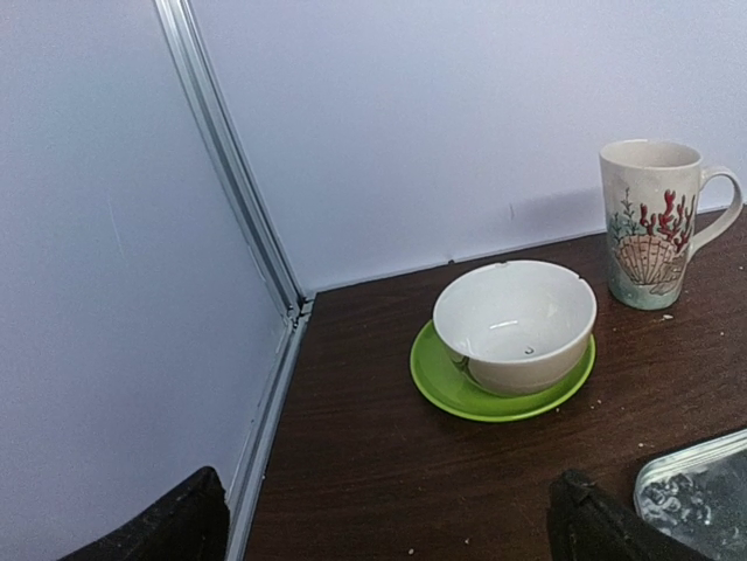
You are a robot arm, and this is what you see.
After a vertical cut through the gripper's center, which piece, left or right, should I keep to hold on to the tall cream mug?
right

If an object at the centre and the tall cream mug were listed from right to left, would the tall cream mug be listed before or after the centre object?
before

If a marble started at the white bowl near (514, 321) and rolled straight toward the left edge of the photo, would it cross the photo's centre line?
yes

